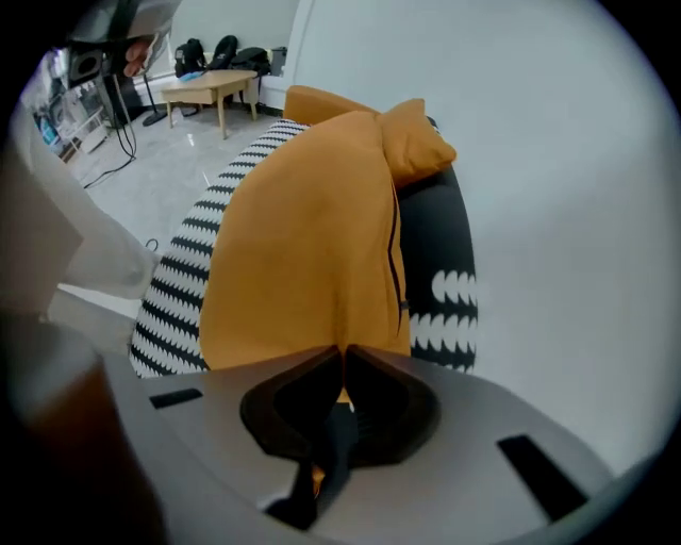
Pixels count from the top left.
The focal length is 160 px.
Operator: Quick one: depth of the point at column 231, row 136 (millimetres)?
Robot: Approximately 889mm.
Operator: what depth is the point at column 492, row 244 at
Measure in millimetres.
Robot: Depth: 199mm.
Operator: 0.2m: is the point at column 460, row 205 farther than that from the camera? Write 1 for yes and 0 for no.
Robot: 1
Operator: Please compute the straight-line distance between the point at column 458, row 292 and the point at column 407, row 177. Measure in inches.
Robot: Close to 9.5in.
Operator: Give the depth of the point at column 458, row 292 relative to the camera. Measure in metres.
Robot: I'd estimate 0.195m.
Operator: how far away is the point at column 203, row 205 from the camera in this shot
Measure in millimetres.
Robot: It's 366mm away.
